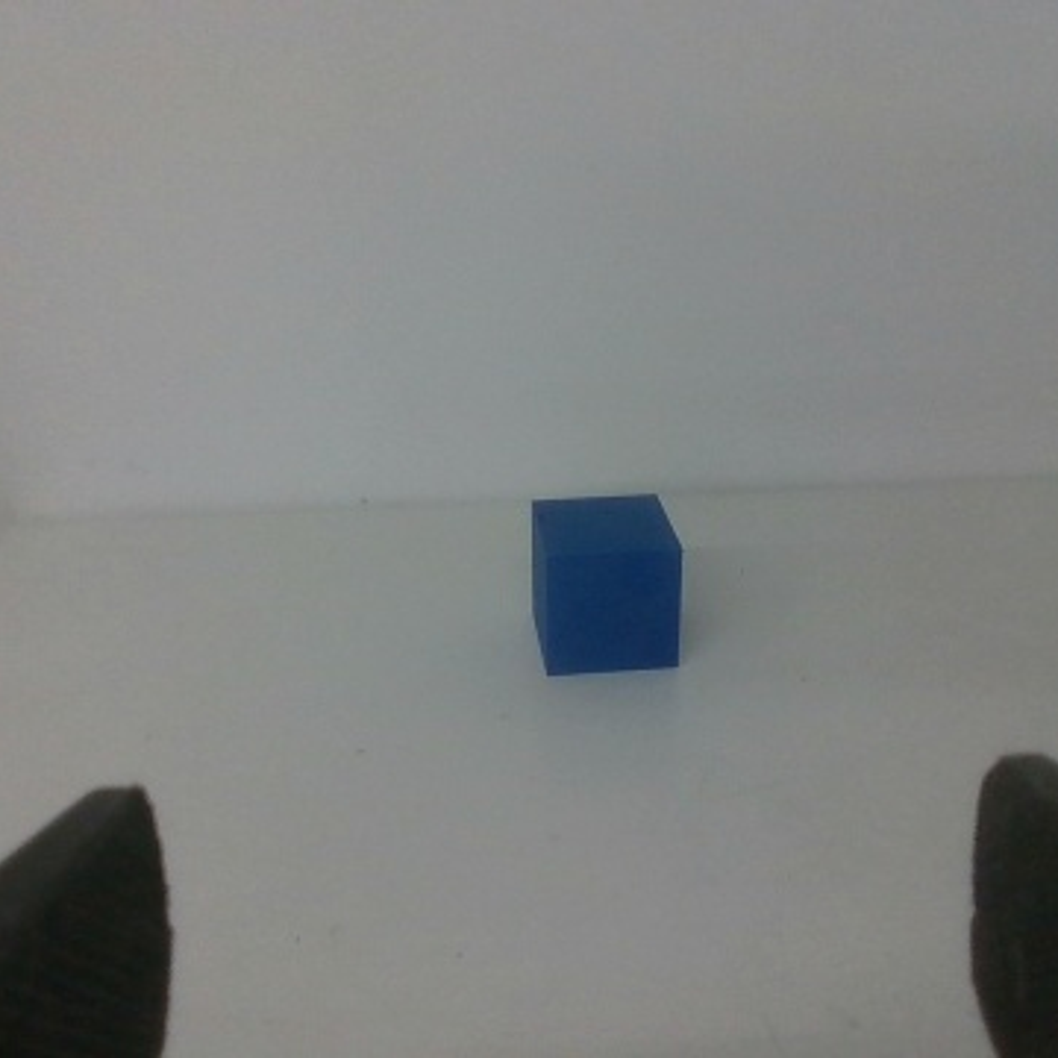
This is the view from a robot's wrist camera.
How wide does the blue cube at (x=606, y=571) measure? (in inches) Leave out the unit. 2.1
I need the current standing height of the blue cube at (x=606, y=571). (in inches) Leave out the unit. 2.1
